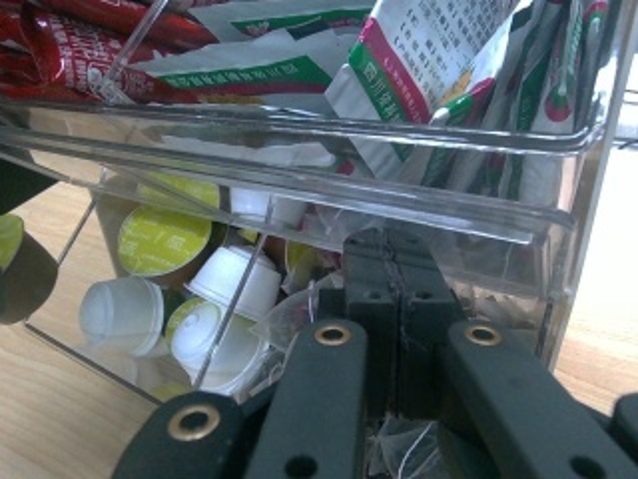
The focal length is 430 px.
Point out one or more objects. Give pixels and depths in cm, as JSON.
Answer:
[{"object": "white capsules", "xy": [222, 284], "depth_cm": 22.5}]

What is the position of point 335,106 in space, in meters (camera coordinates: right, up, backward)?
(0.004, 0.032, -0.103)

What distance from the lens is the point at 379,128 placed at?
3.50 inches

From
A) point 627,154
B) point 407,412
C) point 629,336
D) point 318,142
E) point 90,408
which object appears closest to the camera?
point 407,412

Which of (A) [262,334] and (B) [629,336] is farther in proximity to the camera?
(B) [629,336]

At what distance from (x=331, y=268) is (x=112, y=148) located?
0.118 meters

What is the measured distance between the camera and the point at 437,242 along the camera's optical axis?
0.383 feet

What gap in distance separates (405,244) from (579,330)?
0.216m

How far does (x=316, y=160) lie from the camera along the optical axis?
10.0cm

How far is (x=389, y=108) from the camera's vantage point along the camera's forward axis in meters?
0.114

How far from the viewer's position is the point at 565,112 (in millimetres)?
88

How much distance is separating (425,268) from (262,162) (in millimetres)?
59

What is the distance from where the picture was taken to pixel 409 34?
113 mm

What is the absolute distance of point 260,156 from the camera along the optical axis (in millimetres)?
124

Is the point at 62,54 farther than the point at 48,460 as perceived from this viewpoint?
No

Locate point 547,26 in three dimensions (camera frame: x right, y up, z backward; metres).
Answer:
(0.055, 0.052, -0.101)

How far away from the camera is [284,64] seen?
0.396ft

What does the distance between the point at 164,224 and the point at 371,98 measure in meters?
0.176
